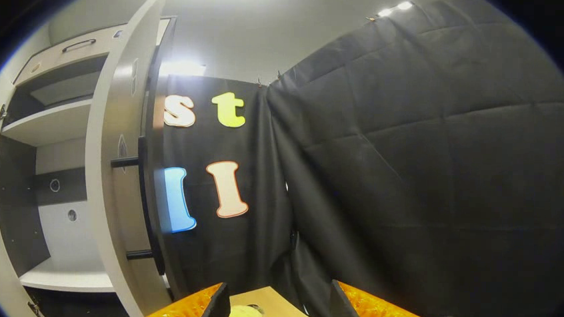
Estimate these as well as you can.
the spot at pixel (265,36) observed depth (centimeters) ... 187.2
the spot at pixel (326,258) observed depth (centimeters) ... 89.4
the spot at pixel (237,126) observed depth (centimeters) ... 126.1
